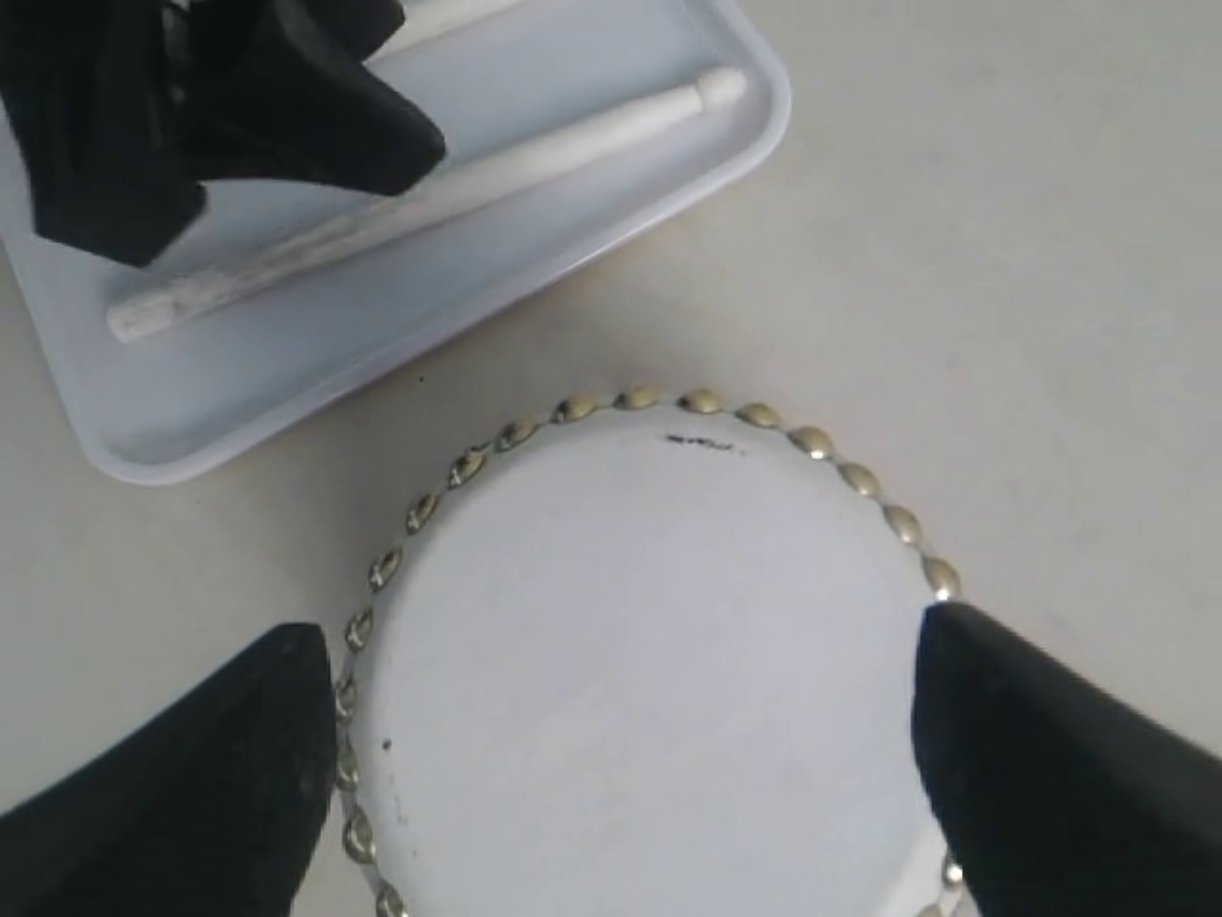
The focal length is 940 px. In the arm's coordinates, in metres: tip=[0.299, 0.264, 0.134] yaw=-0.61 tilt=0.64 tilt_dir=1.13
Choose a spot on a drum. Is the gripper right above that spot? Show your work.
Drum: pixel (625, 686)
Spot straight below the gripper: (646, 684)
Gap right in the image ≈ -0.004 m
Gap up in the image ≈ 0.000 m
Image right, in the arm's axes = (cos(yaw), sin(yaw)) = (cos(-0.61), sin(-0.61)) = (0.820, -0.573)
Image up, in the arm's axes = (-sin(yaw), cos(yaw)) = (0.573, 0.820)
Move = gap right × image right + gap up × image up = -0.004 × (0.820, -0.573) + 0.000 × (0.573, 0.820) = (-0.003, 0.002) m
New position = tip + move = (0.299, 0.264) + (-0.003, 0.002) = (0.296, 0.266) m
Distance to move = √((-0.003)² + 0.002²) = 0.004 m
Lined up (within 0.02 m)? 0.004 < 0.02, so yes
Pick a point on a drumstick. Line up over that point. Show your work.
Drumstick: pixel (541, 161)
Spot straight below the gripper: (646, 684)
Gap right in the image ≈ -0.044 m
Gap up in the image ≈ 0.176 m
Image right, in the arm's axes = (cos(yaw), sin(yaw)) = (cos(-0.61), sin(-0.61)) = (0.820, -0.573)
Image up, in the arm's axes = (-sin(yaw), cos(yaw)) = (0.573, 0.820)
Move = gap right × image right + gap up × image up = -0.044 × (0.820, -0.573) + 0.176 × (0.573, 0.820) = (0.065, 0.170) m
New position = tip + move = (0.299, 0.264) + (0.065, 0.170) = (0.364, 0.434) m
Distance to move = √(0.065² + 0.170²) = 0.182 m
Already lined up (within 0.02 m)? 0.182 ≥ 0.02, so no
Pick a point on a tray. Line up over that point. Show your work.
Tray: pixel (167, 405)
Spot straight below the gripper: (646, 684)
Gap right in the image ≈ -0.166 m
Gap up in the image ≈ 0.088 m
Image right, in the arm's axes = (cos(yaw), sin(yaw)) = (cos(-0.61), sin(-0.61)) = (0.820, -0.573)
Image up, in the arm's axes = (-sin(yaw), cos(yaw)) = (0.573, 0.820)
Move = gap right × image right + gap up × image up = -0.166 × (0.820, -0.573) + 0.088 × (0.573, 0.820) = (-0.086, 0.167) m
New position = tip + move = (0.299, 0.264) + (-0.086, 0.167) = (0.213, 0.431) m
Distance to move = √((-0.086)² + 0.167²) = 0.188 m
Already lined up (within 0.02 m)? 0.188 ≥ 0.02, so no
